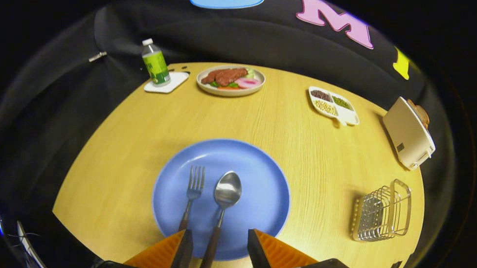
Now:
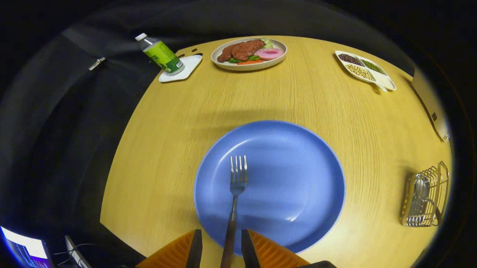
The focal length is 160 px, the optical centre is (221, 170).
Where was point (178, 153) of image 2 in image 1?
[143, 158]
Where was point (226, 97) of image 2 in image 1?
[198, 116]
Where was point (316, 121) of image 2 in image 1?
[272, 146]
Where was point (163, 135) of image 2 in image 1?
[133, 139]
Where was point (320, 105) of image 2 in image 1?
[279, 133]
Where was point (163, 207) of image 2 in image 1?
[118, 206]
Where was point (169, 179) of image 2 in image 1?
[130, 180]
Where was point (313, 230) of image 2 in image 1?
hidden
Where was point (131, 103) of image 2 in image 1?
[109, 105]
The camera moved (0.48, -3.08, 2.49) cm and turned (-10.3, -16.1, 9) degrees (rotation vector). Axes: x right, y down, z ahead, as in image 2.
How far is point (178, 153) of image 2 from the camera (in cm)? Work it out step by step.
Same point in image 1: (143, 158)
Lens distortion: too large to triangulate
Depth ≈ 30.7 cm
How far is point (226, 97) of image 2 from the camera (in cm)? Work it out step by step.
Same point in image 1: (198, 116)
Lens distortion: too large to triangulate
Depth ≈ 30.4 cm
